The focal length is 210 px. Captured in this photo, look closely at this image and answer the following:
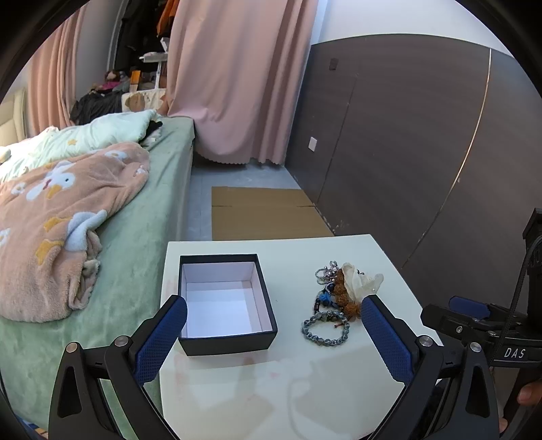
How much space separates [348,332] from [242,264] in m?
0.184

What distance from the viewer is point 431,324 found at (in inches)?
4.38

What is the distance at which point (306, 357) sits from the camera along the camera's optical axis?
0.232m

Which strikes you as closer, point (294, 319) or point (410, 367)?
point (410, 367)

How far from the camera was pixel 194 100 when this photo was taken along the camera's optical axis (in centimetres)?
119.4

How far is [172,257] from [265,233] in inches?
30.99

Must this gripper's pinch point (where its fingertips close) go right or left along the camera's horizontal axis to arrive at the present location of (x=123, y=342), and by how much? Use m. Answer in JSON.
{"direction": "left", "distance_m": 0.059}

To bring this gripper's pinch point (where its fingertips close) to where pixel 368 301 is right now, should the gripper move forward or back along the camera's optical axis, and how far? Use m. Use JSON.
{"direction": "back", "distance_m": 0.035}

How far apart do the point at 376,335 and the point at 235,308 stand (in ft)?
0.716

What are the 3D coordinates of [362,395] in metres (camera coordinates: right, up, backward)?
(0.117, -0.208, -0.192)

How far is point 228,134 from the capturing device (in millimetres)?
1376

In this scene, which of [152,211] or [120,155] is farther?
[120,155]

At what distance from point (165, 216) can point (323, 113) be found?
121.1 centimetres

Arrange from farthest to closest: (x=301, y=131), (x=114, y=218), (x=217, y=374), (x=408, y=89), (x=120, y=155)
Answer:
(x=301, y=131)
(x=408, y=89)
(x=120, y=155)
(x=114, y=218)
(x=217, y=374)

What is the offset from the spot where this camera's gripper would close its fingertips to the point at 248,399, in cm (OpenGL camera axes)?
(-2.7, -14.9, -4.9)

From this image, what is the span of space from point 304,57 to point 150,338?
1782 mm

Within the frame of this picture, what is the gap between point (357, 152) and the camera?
3.049ft

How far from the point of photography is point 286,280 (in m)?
0.327

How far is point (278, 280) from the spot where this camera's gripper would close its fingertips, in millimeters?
197

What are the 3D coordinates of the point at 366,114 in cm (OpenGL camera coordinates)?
(46.1, 59.3, -81.8)

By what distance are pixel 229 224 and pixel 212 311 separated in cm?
86.3

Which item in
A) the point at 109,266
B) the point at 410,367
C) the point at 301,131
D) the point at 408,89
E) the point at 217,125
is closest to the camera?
the point at 410,367

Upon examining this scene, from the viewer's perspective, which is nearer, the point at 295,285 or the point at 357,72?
the point at 295,285

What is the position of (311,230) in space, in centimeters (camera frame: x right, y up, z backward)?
(22.0, 2.9, -117.2)

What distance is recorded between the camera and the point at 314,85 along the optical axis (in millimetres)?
1206

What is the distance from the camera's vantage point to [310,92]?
4.226ft

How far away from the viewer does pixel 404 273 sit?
70.0cm
